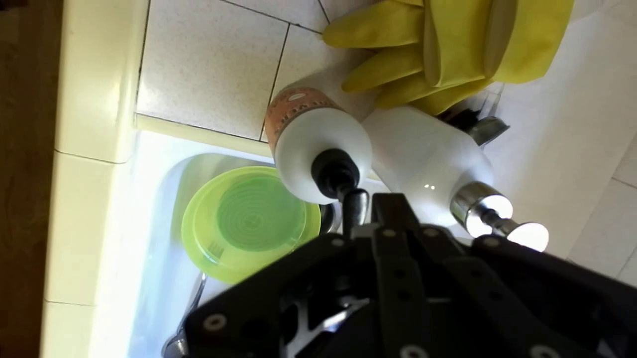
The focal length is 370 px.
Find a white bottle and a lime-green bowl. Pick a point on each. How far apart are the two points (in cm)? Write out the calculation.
White bottle: pixel (310, 127), depth ≈ 23.4 cm
Lime-green bowl: pixel (249, 222), depth ≈ 51.5 cm
Difference in the image plane ≈ 13.3 cm
Depth difference = 51.5 − 23.4 = 28.1 cm
Total distance = √(difference in the image plane² + depth difference²) = √(13.3² + 28.1²) = 31.1 cm
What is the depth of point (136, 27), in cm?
28.5
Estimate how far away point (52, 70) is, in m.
1.06
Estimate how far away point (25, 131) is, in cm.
110.9
